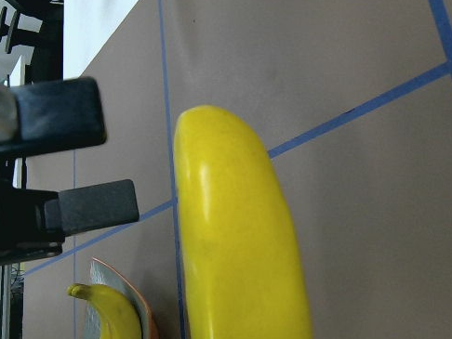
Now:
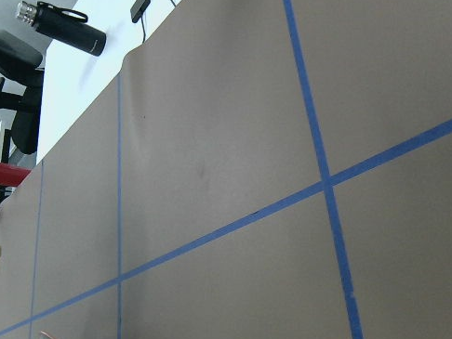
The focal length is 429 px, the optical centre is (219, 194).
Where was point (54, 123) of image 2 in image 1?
[80, 50]
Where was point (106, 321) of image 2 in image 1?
[161, 247]
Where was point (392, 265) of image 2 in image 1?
out of view
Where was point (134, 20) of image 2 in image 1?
out of view
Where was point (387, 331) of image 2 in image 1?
out of view
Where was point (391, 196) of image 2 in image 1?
out of view
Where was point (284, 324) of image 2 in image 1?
[393, 234]
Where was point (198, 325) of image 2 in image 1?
hidden
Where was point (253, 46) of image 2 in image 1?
out of view
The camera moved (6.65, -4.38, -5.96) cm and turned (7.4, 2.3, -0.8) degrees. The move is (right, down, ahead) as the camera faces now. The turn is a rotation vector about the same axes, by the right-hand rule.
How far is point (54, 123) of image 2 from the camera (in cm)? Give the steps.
In image 1: (80, 50)
Lens distortion: small
With the camera's turn undone = (80, 50) rotated by (-7.4, -2.3, 0.8) degrees = (67, 106)
Disparity in y = 106 - 123 = -17 px
Pixels from centre = 106 - 194 = -88 px
Depth = (focal length * move down - pixels from centre * move ahead) / disparity = (429 * (-4.38) - (-88) * (-5.96)) / (-17) = (-1879.02 - 524.48) / (-17) = -2403.5 / (-17) = 141.4 cm
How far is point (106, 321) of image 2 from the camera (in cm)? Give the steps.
In image 1: (161, 247)
Lens distortion: small
With the camera's turn undone = (161, 247) rotated by (-7.4, -2.3, 0.8) degrees = (141, 304)
Disparity in x = 141 - 106 = 35 px
Pixels from centre = 141 - 219 = -78 px
Depth = (focal length * move right - pixels from centre * move ahead) / disparity = (429 * 6.65 - (-78) * (-5.96)) / 35 = (2852.85 - 464.88) / 35 = 2387.97 / 35 = 68.2 cm
